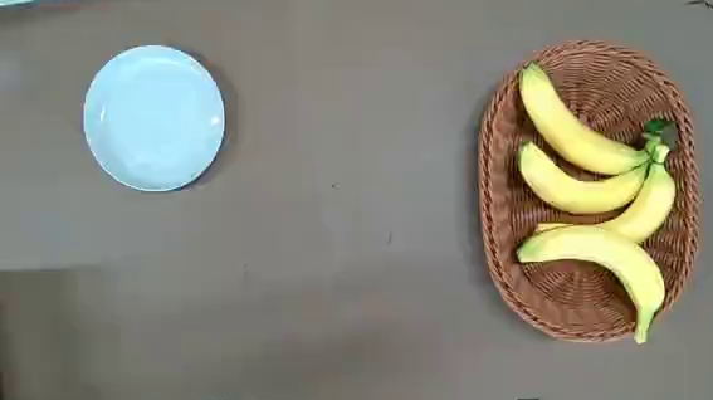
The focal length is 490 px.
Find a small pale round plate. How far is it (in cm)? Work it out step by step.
Position in the image: (155, 102)
Opposite edges: (154, 45), (154, 190)
Apparent span = 190 - 45 = 145 px
Physical span: about 18.7 cm
Distance = focal length * physical span / apparent span = 490 * 18.7 / 145 = 63.2 cm
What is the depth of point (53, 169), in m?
0.650
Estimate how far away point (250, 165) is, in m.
0.639
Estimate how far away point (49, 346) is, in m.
0.659
